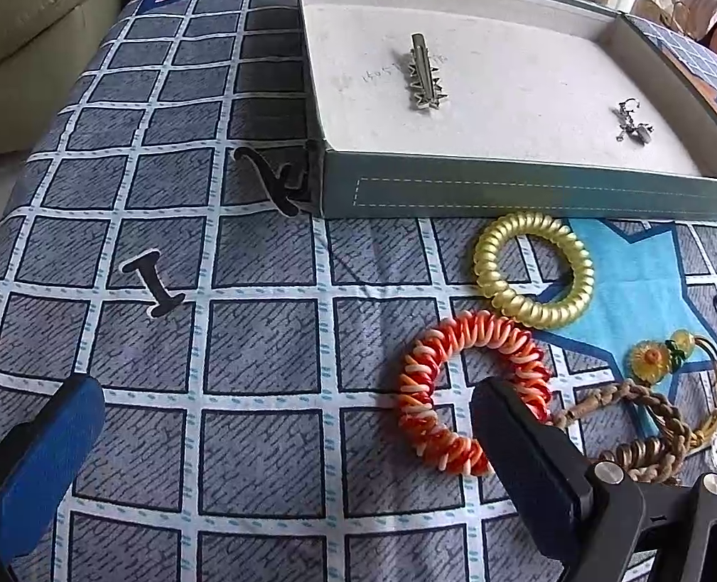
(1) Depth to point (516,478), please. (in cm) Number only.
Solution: 8.6
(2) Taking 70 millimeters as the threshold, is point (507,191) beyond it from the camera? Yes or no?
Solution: yes
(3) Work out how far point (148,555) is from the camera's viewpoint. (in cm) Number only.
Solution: 10.4
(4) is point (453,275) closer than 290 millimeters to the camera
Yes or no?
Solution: yes
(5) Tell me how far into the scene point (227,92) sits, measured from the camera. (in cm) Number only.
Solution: 21.0
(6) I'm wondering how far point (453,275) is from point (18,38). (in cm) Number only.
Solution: 84.7
